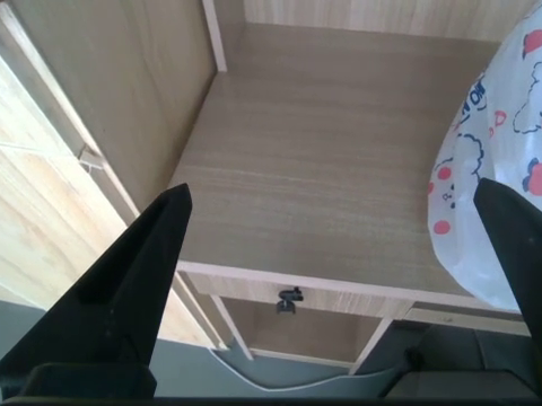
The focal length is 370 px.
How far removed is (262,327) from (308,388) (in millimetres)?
213

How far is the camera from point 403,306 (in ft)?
1.55

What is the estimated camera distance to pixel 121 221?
1.501 ft

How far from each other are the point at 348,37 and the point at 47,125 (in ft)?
1.67

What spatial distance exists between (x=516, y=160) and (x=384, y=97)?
28.7 centimetres

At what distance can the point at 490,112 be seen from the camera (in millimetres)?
351

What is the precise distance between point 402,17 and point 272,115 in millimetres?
302

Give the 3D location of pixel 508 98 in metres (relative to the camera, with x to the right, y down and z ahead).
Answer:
(0.217, -0.095, 0.333)

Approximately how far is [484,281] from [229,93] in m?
0.43

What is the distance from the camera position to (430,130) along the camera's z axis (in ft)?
1.71

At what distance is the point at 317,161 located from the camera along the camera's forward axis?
495mm

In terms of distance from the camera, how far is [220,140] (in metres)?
0.53

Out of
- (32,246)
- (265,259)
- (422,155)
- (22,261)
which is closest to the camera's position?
(265,259)

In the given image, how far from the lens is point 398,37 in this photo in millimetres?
651

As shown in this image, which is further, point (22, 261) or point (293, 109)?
point (22, 261)

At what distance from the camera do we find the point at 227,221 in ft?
1.47

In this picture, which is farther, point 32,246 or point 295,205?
point 32,246

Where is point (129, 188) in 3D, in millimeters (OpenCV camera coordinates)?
(-161, -15, 441)

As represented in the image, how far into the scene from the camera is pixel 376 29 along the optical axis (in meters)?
0.66

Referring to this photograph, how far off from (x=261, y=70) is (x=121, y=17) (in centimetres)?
26.4

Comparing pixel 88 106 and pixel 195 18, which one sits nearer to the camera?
pixel 88 106

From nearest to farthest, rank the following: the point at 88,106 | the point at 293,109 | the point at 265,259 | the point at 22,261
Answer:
the point at 88,106, the point at 265,259, the point at 293,109, the point at 22,261

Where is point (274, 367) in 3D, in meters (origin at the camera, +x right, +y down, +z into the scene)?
(0.010, 0.450, 1.021)
